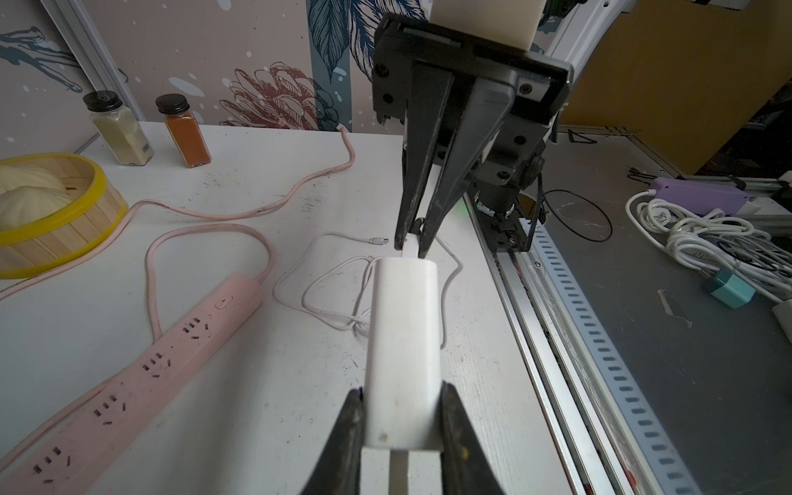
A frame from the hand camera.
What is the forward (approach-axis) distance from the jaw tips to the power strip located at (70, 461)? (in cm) 6.3 cm.
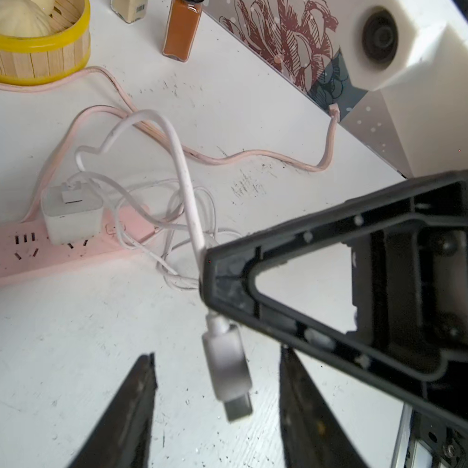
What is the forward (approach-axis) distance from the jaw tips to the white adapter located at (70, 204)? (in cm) 15.6 cm.
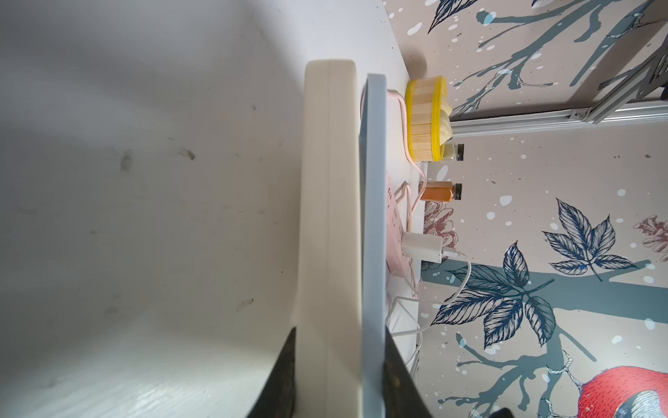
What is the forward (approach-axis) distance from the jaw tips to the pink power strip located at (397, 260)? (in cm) 24.0 cm.
